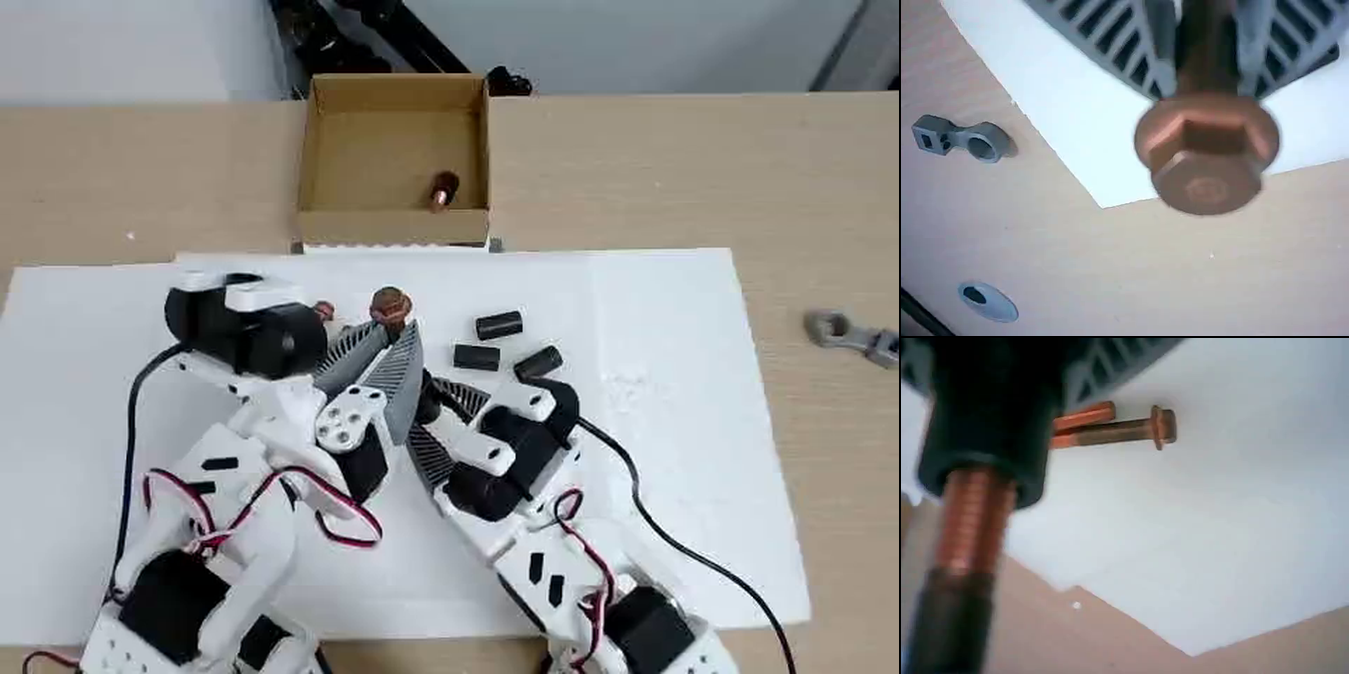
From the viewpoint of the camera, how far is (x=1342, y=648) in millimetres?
241
